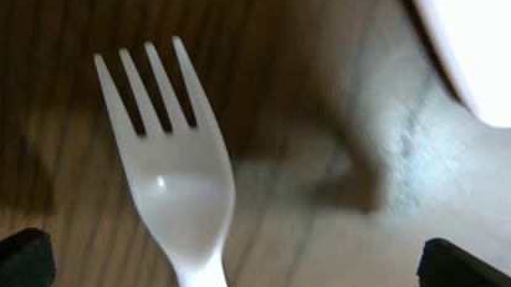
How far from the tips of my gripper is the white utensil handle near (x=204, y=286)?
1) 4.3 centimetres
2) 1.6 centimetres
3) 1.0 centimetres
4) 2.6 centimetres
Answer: 4) 2.6 centimetres
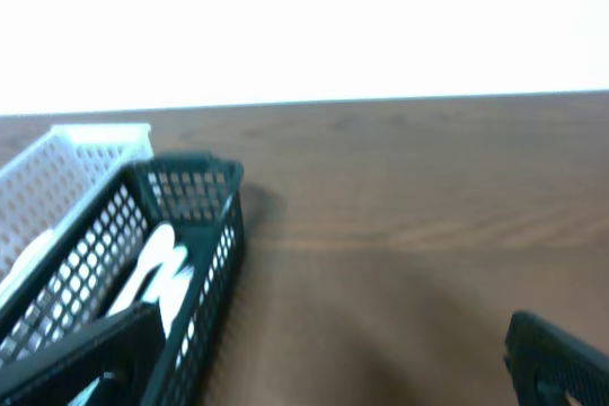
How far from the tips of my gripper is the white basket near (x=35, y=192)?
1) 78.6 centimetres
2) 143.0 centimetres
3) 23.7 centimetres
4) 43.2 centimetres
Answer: 4) 43.2 centimetres
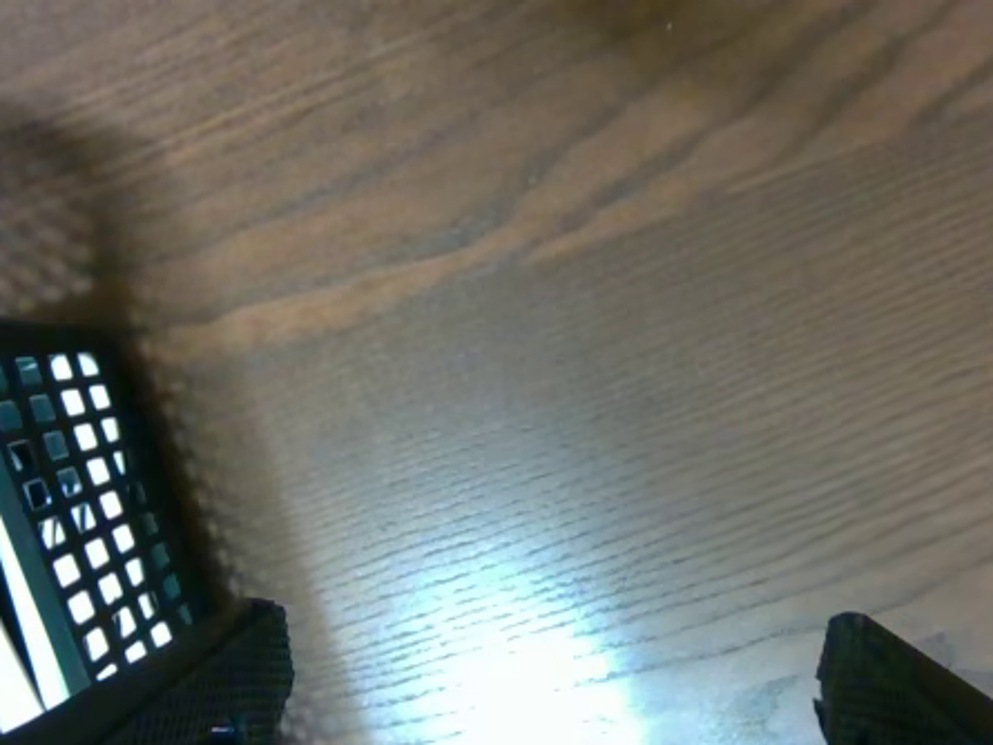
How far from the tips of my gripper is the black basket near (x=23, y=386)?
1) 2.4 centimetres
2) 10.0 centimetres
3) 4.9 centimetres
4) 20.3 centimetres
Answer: 4) 20.3 centimetres
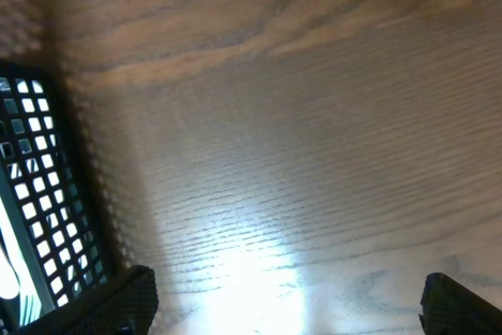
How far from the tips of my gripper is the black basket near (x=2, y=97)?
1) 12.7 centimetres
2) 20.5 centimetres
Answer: 2) 20.5 centimetres
